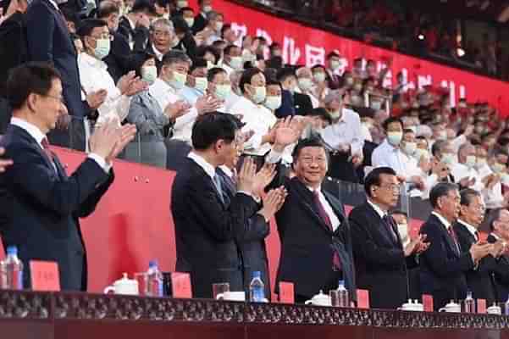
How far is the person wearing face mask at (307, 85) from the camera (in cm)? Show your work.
Edges: (305, 66), (305, 109)
Actual span ≈ 38.4 cm
Apparent span = 109 - 66 = 43 px
Focal length ≈ 2280 px
Distance from the camera = focal length × actual span / apparent span = 2280 × 38.4 / 43 = 2036.1 cm
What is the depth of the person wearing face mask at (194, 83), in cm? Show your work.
Edges: (205, 60), (190, 102)
Actual span ≈ 29.6 cm
Apparent span = √((205 - 190)² + (102 - 60)²) = 45 px
Distance from the camera = focal length × actual span / apparent span = 2280 × 29.6 / 45 = 1499.7 cm
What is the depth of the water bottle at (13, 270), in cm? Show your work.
Edges: (13, 246), (13, 289)
Actual span ≈ 11.6 cm
Apparent span = 289 - 246 = 43 px
Distance from the camera = focal length × actual span / apparent span = 2280 × 11.6 / 43 = 615.1 cm
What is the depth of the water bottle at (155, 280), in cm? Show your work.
Edges: (154, 260), (155, 296)
Actual span ≈ 11.2 cm
Apparent span = √((155 - 154)² + (296 - 260)²) = 36 px
Distance from the camera = focal length × actual span / apparent span = 2280 × 11.2 / 36 = 709.3 cm
